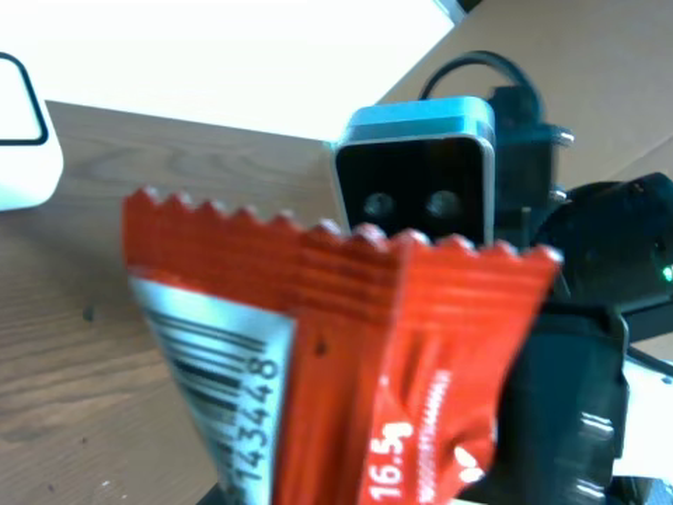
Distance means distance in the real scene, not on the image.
Between the point at (225, 236) and the point at (94, 135), how far is it? Reply in plain English. -> About 560 mm.
Between the point at (63, 415) and the point at (153, 117), how far is it? Reply in plain English. -> About 441 mm.
Between the point at (261, 42) and the point at (51, 206), how far is it? Reply in plain English. -> About 378 mm.
quick q: the point at (261, 42) under 1000 mm from the cam? Yes or no? -> Yes.
Along the optical axis, what's the offset from the point at (225, 236) to the point at (41, 45)? Reply in plain English. -> It's 385 mm deeper.
What's the depth of the point at (94, 135) in this frame? Reply in plain English. -> Roughly 528 mm from the viewpoint.
Distance of the point at (153, 117) from the lens? Reply in plain English. -> About 636 mm.
